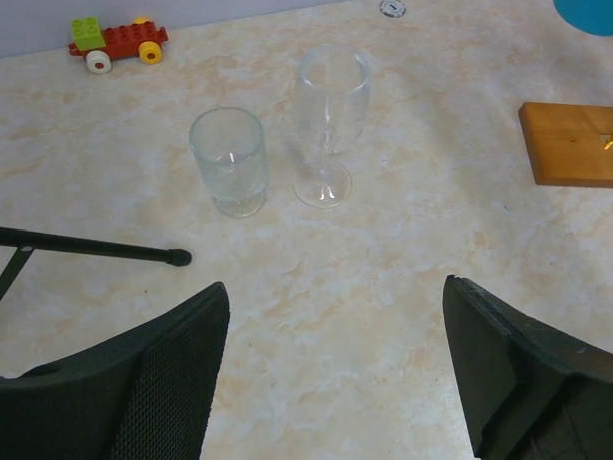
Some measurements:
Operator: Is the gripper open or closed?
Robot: Open
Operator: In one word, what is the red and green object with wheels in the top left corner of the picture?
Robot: Toy
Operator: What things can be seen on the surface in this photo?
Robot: Two clear glasses, toy vehicle, wooden board, black rod, part of a blue object
Operator: What's the distance from my viewpoint to the worktop at (x=411, y=253), in mm? Just the number.
Robot: 479
